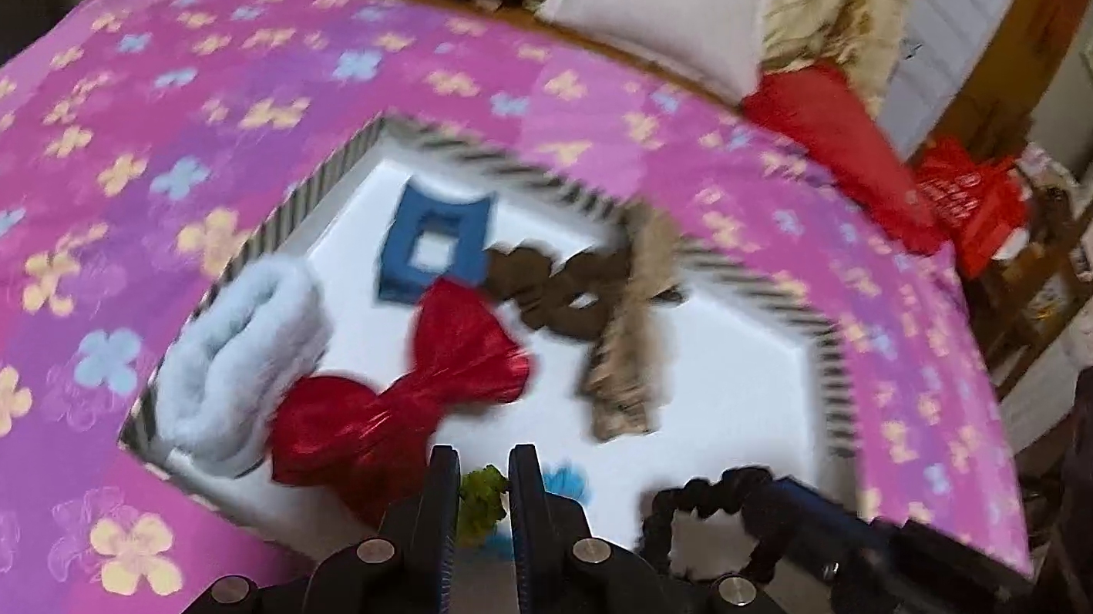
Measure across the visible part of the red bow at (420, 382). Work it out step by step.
True size ≈ 10.1 cm
Opposite edges: (300, 485), (496, 318)
Apparent size = √((496 − 300)² + (485 − 318)²) = 257 px
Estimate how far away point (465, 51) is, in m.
0.42
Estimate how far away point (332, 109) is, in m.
0.31
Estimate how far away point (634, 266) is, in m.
0.23
